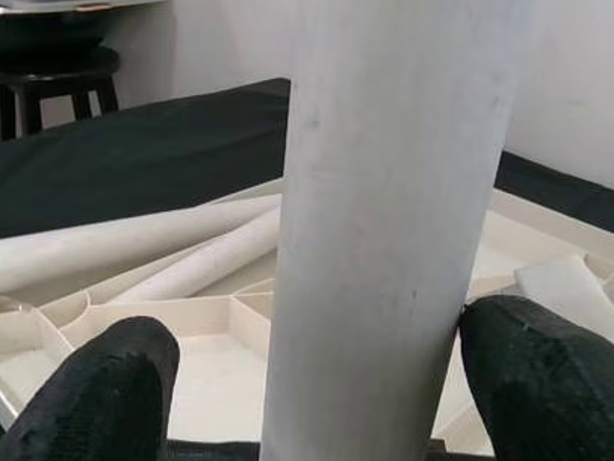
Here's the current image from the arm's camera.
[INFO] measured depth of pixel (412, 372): 88 millimeters
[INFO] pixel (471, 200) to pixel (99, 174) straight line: 504 millimeters
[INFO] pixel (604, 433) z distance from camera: 64 millimeters
